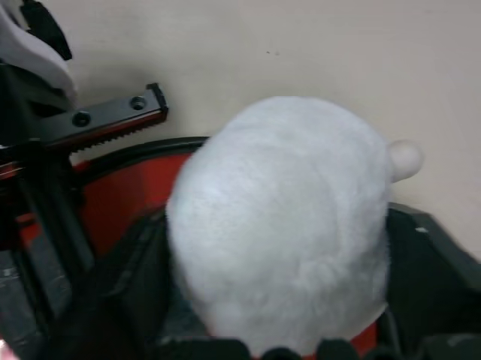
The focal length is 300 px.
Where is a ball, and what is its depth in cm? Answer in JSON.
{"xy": [285, 218], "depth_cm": 7.1}
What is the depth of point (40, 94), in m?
0.100
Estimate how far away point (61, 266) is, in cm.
9.1
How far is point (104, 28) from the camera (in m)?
0.208
